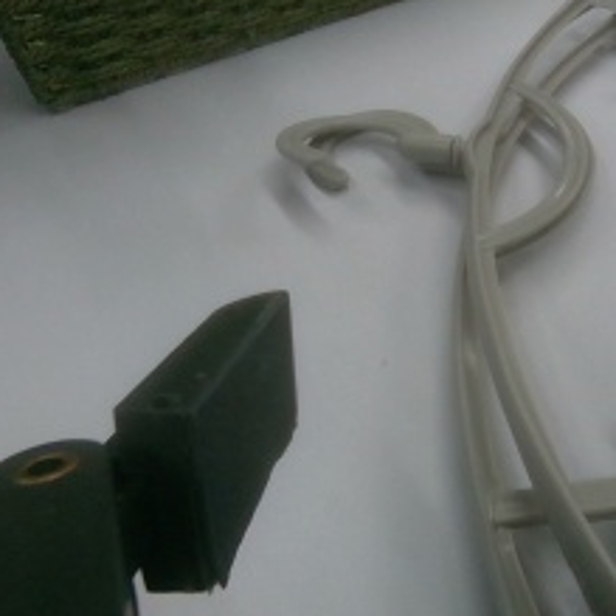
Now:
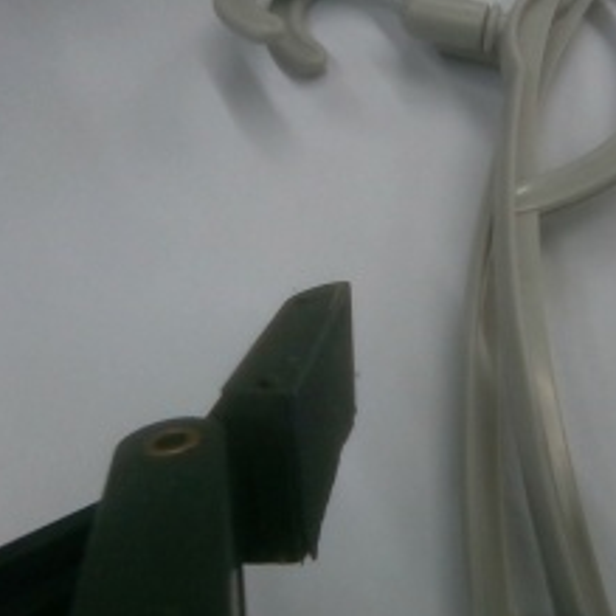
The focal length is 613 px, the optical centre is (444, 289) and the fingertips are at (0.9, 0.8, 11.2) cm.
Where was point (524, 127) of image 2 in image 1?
[481, 206]
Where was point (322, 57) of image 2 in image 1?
[344, 177]
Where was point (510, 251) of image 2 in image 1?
[478, 275]
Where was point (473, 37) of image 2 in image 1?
[445, 157]
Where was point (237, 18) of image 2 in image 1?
[292, 151]
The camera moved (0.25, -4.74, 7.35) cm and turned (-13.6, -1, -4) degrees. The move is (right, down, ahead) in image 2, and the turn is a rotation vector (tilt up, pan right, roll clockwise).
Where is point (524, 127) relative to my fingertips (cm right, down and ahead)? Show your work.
In image 1: (481, 206)
Lens distortion: small
With the camera's turn undone = (481, 206) rotated by (13.6, 1, 4) degrees = (506, 53)
Shift in y = 53 - 127 = -74 px
Pixels from centre = 53 - 289 = -236 px
Depth = (focal length × move down - pixels from centre × move ahead) / shift = (613 × (-4.74) - (-236) × 7.35) / (-74) = (-2905.62 - (-1734.6)) / (-74) = -1171.02 / (-74) = 15.8 cm
Right of the camera = (x - centre x) × depth / focal length = (524 - 444) × 15.8 / 613 = 2.1 cm
Down from the camera = (y - centre y) × depth / focal length = (127 - 289) × 15.8 / 613 = -4.2 cm
From the fingertips = (right, down, depth) - fingertips = (2.1, -4.2, 15.8) - (0.9, 0.8, 11.2) = (1.2, -5.0, 4.6) cm
Between the fingers? no
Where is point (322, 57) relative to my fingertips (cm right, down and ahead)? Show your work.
In image 1: (344, 177)
Lens distortion: small
With the camera's turn undone = (344, 177) rotated by (13.6, 1, 4) degrees = (362, 10)
Shift in y = 10 - 57 = -47 px
Pixels from centre = 10 - 289 = -279 px
Depth = (focal length × move down - pixels from centre × move ahead) / shift = (613 × (-4.74) - (-279) × 7.35) / (-47) = (-2905.62 - (-2050.65)) / (-47) = -854.97 / (-47) = 18.2 cm
Right of the camera = (x - centre x) × depth / focal length = (322 - 444) × 18.2 / 613 = -3.6 cm
Down from the camera = (y - centre y) × depth / focal length = (57 - 289) × 18.2 / 613 = -6.9 cm
From the fingertips = (right, down, depth) - fingertips = (-3.6, -6.9, 18.2) - (0.9, 0.8, 11.2) = (-4.5, -7.7, 7.0) cm
Between the fingers? no
